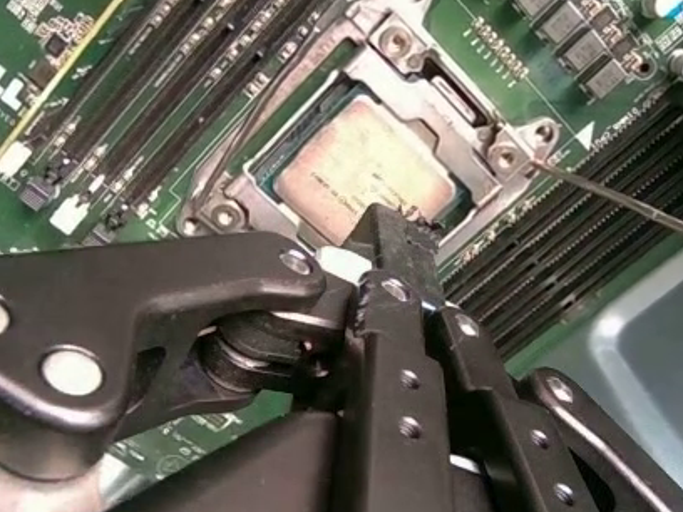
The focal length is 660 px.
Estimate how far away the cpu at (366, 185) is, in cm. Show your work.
Real span ≈ 4.0 cm
Endpoints: (320, 232), (416, 136)
Span in the image = √((416 − 320)² + (232 − 136)²) = 136 px
Depth = focal length × real span ÷ span in the image = 660 × 4.0 ÷ 136 = 19.4 cm
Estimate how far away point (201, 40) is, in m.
0.178
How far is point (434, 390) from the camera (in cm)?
9.6
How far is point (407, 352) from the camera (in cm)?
10.3
